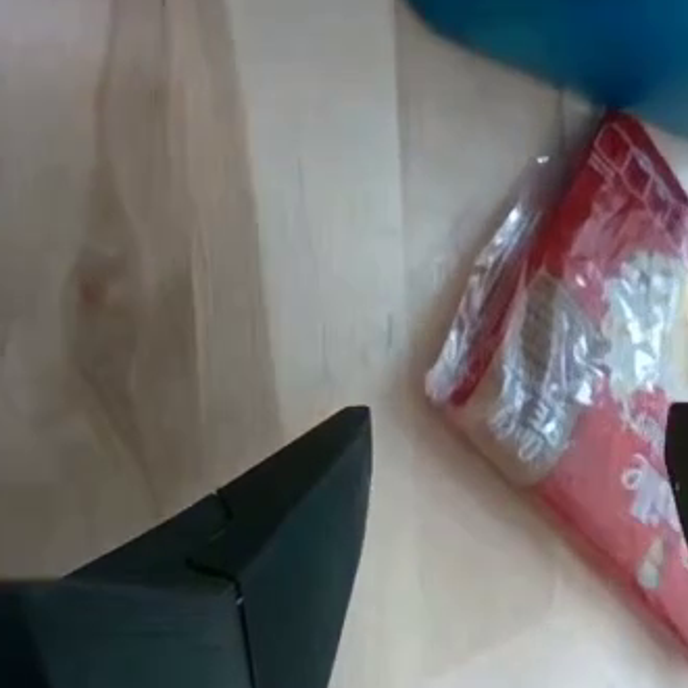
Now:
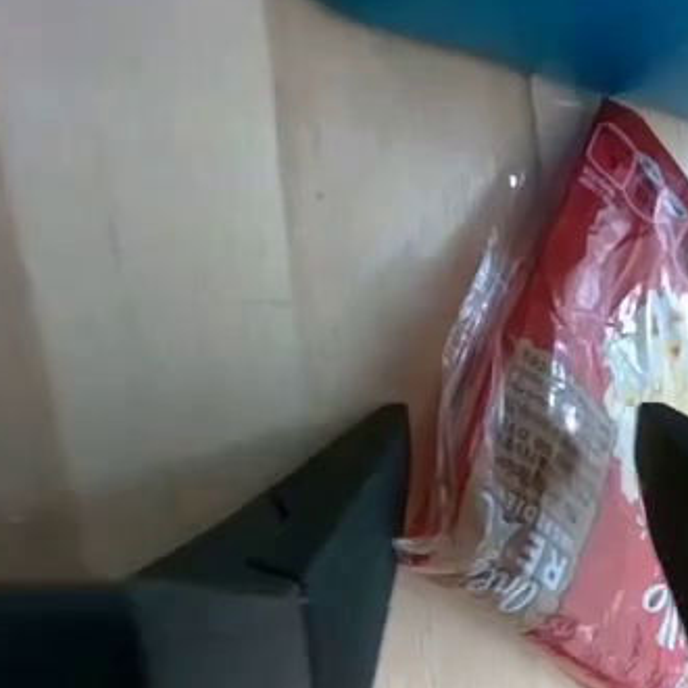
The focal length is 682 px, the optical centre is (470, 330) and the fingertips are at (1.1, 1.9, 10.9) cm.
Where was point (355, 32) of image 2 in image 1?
[449, 47]
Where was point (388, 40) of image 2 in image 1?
[470, 55]
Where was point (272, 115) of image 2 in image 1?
[395, 103]
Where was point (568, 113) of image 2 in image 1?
[585, 116]
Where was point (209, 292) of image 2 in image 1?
[356, 225]
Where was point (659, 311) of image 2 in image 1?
[647, 267]
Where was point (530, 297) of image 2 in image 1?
[548, 239]
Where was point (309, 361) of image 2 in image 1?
[411, 275]
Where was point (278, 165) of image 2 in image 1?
[398, 138]
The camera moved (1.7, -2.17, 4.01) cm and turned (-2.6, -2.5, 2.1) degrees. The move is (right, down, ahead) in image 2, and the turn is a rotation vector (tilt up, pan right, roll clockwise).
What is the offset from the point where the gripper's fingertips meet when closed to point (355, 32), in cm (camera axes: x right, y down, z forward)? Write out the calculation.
Match in image 1: (449, 47)
Lens distortion: small
Corrected for the turn = (449, 47) rotated by (2.6, 2.5, -2.1) degrees = (468, 11)
Parallax in x = 468 - 355 = 113 px
Pixels from centre = 468 - 470 = -2 px
Depth = (focal length × move right - pixels from centre × move ahead) / parallax = (682 × 1.7 - (-2) × 4.01) / 113 = (1159.4 - (-8.02)) / 113 = 1167.42 / 113 = 10.3 cm
Right of the camera = (x - centre x) × depth / focal length = (355 - 470) × 10.3 / 682 = -1.7 cm
Down from the camera = (y - centre y) × depth / focal length = (32 - 330) × 10.3 / 682 = -4.5 cm
Offset = (right, down, depth) - fingertips = (-1.7, -4.5, 10.3) - (1.1, 1.9, 10.9) = (-2.8, -6.4, -0.6) cm
Between the fingers? no
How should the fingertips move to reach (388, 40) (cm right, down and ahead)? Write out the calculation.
Match in image 1: (470, 55)
Lens distortion: small
Corrected for the turn = (470, 55) rotated by (2.6, 2.5, -2.1) degrees = (489, 18)
Parallax in x = 489 - 388 = 101 px
Pixels from centre = 489 - 470 = 19 px
Depth = (focal length × move right - pixels from centre × move ahead) / parallax = (682 × 1.7 - 19 × 4.01) / 101 = (1159.4 - 76.19) / 101 = 1083.21 / 101 = 10.7 cm
Right of the camera = (x - centre x) × depth / focal length = (388 - 470) × 10.7 / 682 = -1.3 cm
Down from the camera = (y - centre y) × depth / focal length = (40 - 330) × 10.7 / 682 = -4.5 cm
Offset = (right, down, depth) - fingertips = (-1.3, -4.5, 10.7) - (1.1, 1.9, 10.9) = (-2.4, -6.4, -0.2) cm
Between the fingers? no
